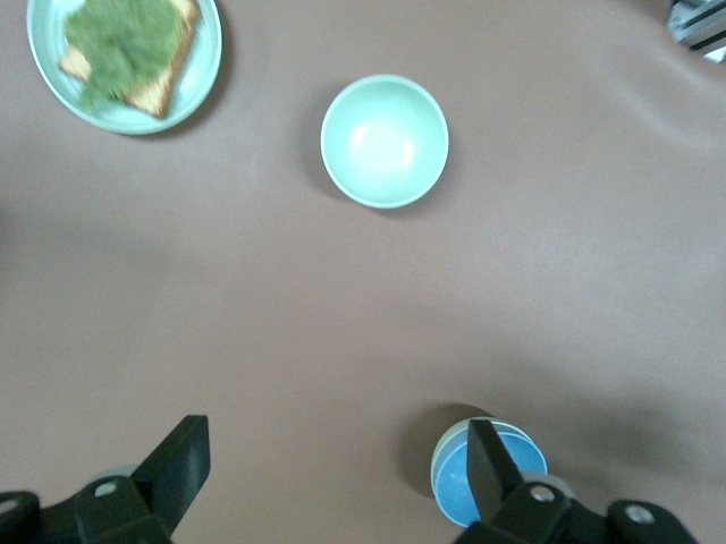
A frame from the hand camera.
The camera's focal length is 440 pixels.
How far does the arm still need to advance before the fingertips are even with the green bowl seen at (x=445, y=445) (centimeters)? Close to 33.6 centimeters.
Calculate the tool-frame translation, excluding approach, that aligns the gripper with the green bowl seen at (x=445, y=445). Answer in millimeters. To line the gripper up with the green bowl seen at (x=445, y=445) in its own frame, it should move 102 millimeters to the right and 166 millimeters down.
